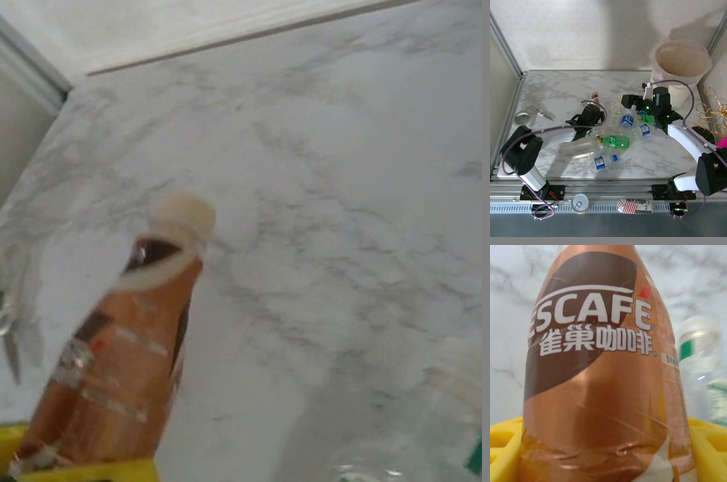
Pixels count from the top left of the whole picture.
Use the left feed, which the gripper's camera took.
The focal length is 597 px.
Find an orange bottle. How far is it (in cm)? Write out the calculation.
Position in the image: (121, 366)
Edges: (79, 465), (197, 198)
Apparent span = sqrt((197 - 79)**2 + (465 - 198)**2) = 292 px
Physical span ~ 14.1 cm
Depth = focal length * physical span / apparent span = 597 * 14.1 / 292 = 28.8 cm
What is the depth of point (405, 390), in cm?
31.3
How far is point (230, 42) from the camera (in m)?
0.611
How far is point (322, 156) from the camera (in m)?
0.441
